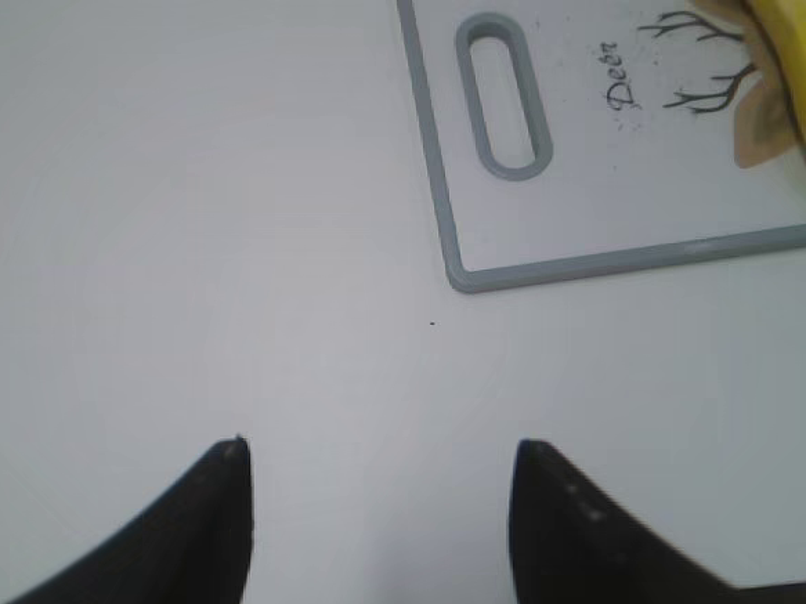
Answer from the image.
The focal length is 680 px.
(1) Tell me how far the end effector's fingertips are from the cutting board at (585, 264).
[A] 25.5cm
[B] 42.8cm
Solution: A
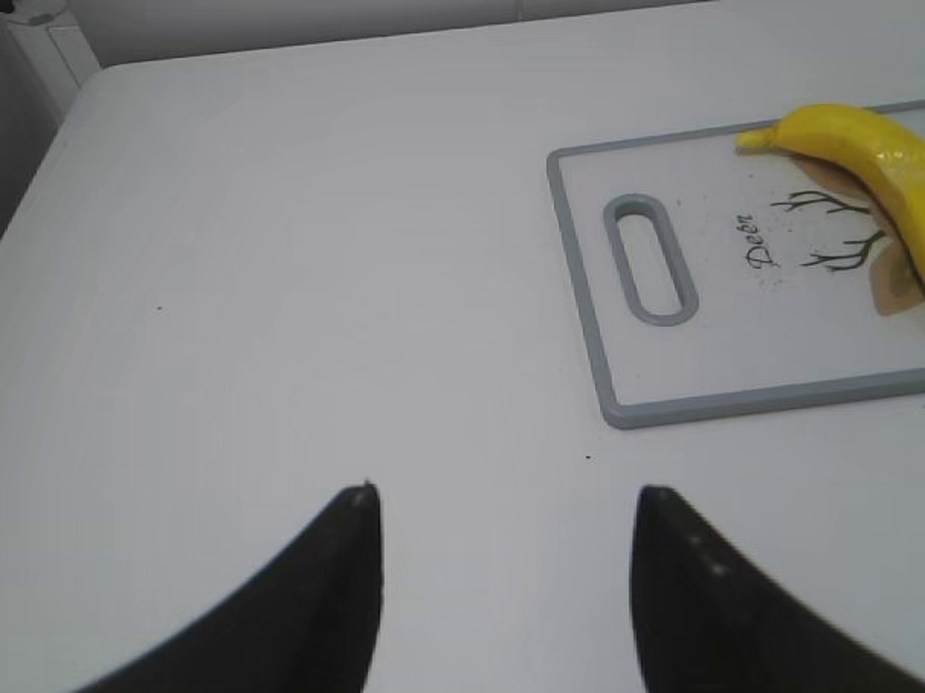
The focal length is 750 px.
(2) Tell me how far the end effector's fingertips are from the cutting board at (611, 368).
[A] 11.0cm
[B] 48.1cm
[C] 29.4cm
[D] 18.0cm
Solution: C
